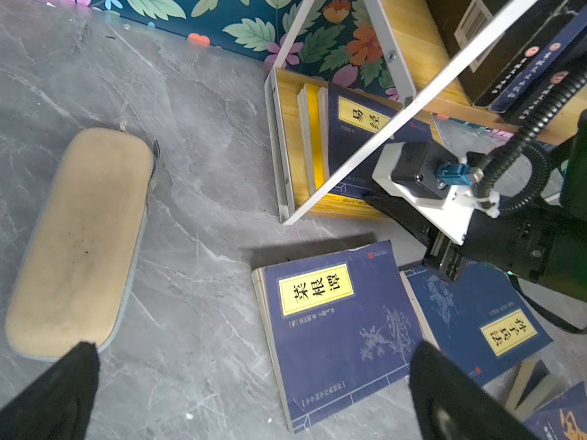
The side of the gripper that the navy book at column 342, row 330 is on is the right.
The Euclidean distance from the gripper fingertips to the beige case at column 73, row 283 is 183mm.
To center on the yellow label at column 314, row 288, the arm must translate right.
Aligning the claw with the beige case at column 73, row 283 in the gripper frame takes 126mm to the left and 74mm down.
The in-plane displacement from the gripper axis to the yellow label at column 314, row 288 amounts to 62mm to the right and 150mm down.
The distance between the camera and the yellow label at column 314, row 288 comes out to 322mm.
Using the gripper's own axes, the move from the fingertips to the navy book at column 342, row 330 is 91mm to the right, 185mm down and 161mm forward.
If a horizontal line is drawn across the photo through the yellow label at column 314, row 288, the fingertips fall below it.
